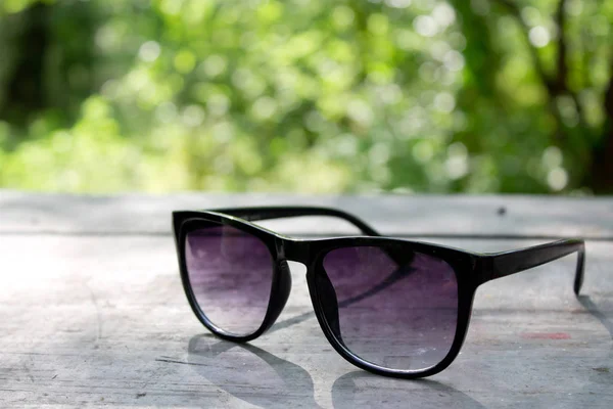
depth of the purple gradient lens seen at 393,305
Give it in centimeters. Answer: Estimated at 42.7 centimeters.
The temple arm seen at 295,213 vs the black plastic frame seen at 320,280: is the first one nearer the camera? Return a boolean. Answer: false
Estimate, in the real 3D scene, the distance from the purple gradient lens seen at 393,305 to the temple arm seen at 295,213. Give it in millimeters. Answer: Approximately 135 millimeters.
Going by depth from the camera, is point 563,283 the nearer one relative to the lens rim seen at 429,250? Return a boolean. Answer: false
